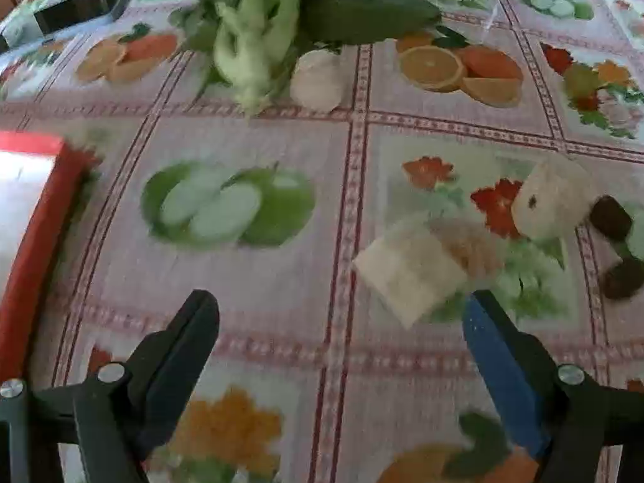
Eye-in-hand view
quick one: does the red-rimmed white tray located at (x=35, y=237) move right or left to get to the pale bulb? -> Right
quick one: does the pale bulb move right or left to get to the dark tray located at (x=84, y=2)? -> Left
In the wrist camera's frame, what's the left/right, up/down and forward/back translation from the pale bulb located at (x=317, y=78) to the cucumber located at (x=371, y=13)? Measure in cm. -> Right 3.3 centimeters, then up 6.7 centimeters, then forward 5.7 centimeters
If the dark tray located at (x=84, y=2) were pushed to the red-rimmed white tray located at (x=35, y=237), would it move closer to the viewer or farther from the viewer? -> Closer
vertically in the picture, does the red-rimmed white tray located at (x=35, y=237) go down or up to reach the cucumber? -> Up
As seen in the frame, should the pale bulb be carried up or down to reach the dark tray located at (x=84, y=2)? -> Up
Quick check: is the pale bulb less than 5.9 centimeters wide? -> Yes
